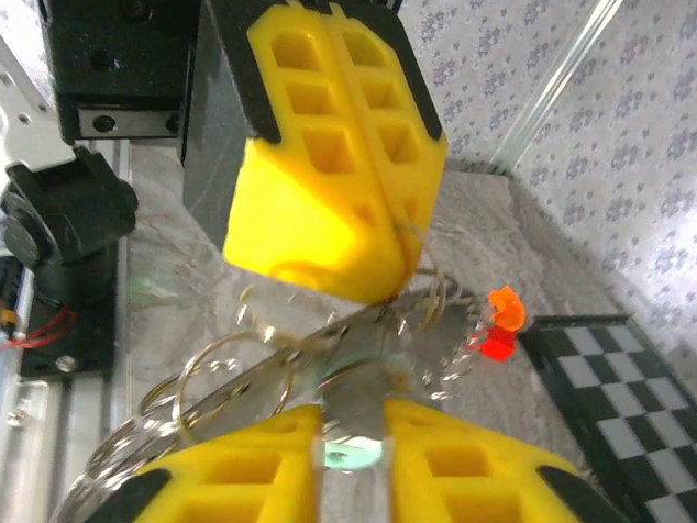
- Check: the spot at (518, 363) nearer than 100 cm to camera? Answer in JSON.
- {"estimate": true}
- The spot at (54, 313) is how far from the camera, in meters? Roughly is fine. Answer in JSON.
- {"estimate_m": 0.39}
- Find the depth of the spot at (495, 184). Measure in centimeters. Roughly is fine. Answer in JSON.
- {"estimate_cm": 86}
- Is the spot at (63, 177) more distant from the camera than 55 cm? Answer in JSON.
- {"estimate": false}
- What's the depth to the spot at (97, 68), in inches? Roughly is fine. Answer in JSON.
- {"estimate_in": 4}
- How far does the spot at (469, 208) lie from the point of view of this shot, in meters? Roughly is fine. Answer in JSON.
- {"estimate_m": 0.76}
